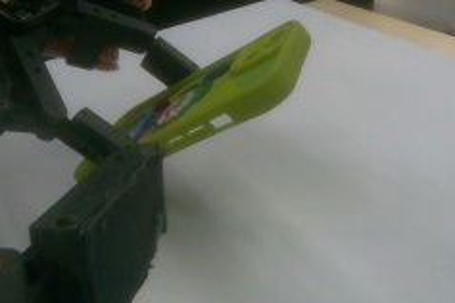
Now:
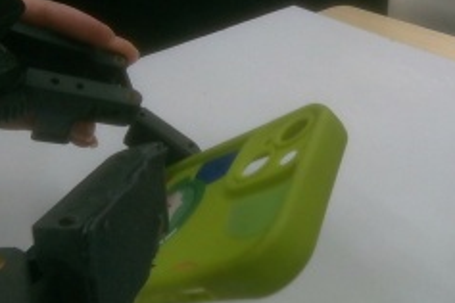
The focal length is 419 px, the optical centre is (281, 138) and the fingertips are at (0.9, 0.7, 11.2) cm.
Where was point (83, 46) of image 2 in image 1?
out of view
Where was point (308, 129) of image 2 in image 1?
[285, 33]
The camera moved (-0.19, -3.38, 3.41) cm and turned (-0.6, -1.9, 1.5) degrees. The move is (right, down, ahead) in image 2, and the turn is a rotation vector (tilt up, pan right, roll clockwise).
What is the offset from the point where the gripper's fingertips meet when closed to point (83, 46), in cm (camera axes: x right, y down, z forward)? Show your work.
Match in image 1: out of view, so can't triangulate
Depth by eye: about 19.3 cm
Right of the camera = (x - centre x) * depth / focal length = (83 - 281) * 19.3 / 419 = -9.1 cm
Down from the camera = (y - centre y) * depth / focal length = (46 - 138) * 19.3 / 419 = -4.2 cm
From the fingertips = (right, down, depth) - fingertips = (-9.1, -4.2, 19.3) - (0.9, 0.7, 11.2) = (-10.0, -4.9, 8.1) cm
Is that point where the fingertips would close? no
